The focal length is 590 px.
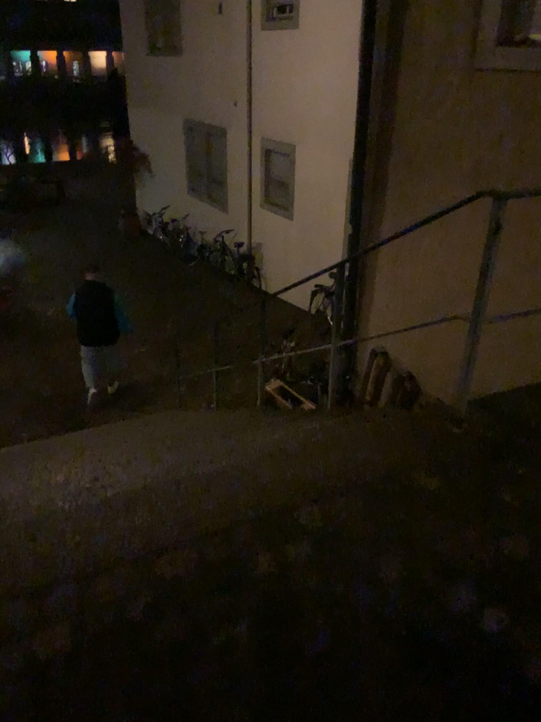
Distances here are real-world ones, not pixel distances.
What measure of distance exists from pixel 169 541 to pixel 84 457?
6.93ft

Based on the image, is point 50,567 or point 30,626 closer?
point 30,626

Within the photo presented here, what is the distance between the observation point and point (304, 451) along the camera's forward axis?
2.27 m

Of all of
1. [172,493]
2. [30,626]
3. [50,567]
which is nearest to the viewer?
[30,626]

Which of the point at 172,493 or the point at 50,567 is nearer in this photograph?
the point at 50,567

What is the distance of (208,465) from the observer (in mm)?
2150

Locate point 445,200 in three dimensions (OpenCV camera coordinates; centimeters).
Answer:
(120, -104, 405)

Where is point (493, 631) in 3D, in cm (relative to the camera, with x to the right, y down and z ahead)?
(55, 69, 147)

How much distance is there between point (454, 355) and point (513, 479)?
2357 mm

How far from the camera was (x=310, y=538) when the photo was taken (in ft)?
5.76

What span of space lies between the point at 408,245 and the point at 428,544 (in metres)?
3.15

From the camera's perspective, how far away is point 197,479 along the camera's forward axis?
1.99 metres

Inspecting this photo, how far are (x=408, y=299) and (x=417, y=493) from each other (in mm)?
2911

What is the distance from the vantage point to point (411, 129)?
422 centimetres

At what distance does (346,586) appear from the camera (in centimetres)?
158

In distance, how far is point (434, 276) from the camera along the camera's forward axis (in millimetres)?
4340

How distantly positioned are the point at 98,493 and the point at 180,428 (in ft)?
5.76

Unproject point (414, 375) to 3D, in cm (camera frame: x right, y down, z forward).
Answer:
(116, 18, 475)

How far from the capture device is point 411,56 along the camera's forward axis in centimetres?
410

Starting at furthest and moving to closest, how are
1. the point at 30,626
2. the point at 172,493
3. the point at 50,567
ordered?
the point at 172,493
the point at 50,567
the point at 30,626

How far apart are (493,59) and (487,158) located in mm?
557

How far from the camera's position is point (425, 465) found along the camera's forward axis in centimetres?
209
